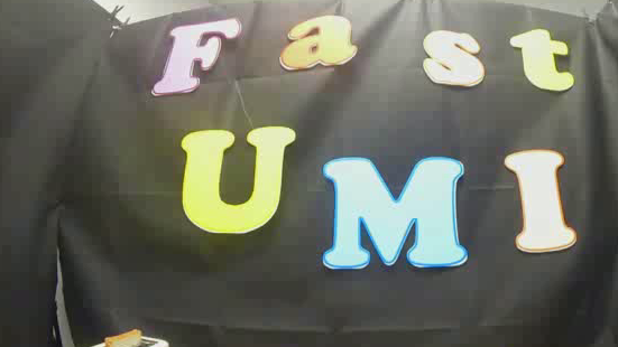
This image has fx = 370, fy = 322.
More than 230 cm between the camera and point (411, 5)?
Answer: no
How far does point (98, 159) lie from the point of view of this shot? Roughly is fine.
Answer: 112 cm
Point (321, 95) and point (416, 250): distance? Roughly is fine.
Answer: 51 cm
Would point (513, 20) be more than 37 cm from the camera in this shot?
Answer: yes
